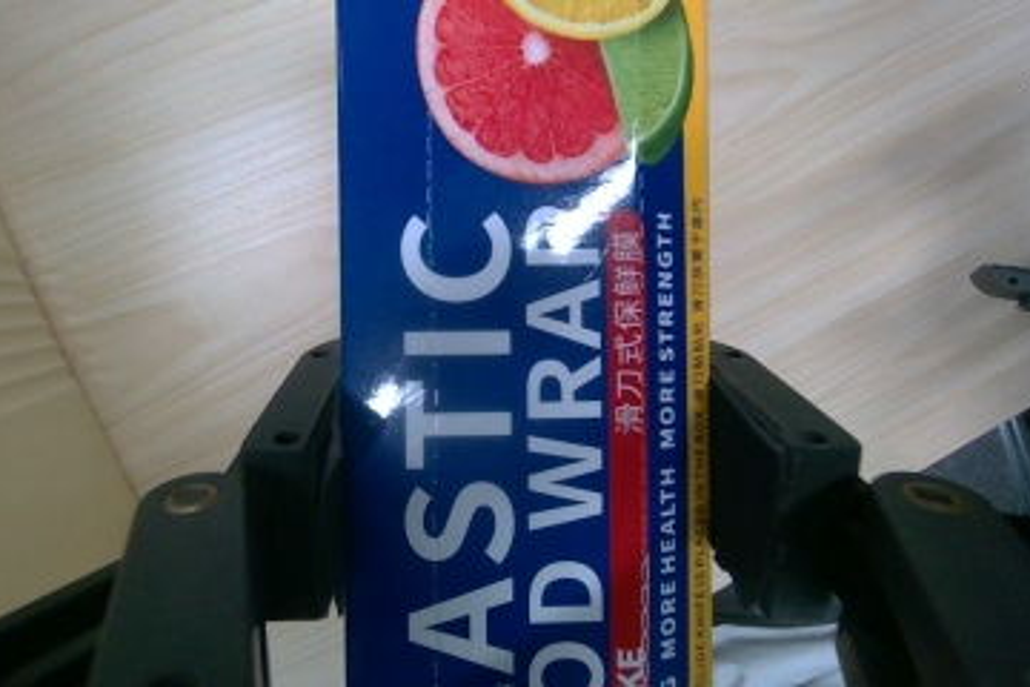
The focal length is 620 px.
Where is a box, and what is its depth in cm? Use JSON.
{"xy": [527, 230], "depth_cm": 8.2}
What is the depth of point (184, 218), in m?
0.26
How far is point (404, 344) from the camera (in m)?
0.08
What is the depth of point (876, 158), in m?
0.33
